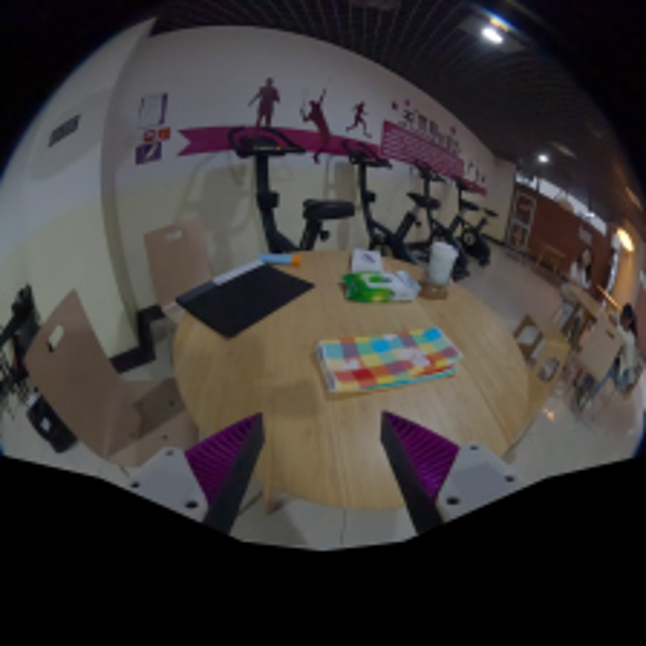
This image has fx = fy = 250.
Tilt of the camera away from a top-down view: 54 deg
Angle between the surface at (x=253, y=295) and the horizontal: 4 deg
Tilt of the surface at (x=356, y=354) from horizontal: 2 deg
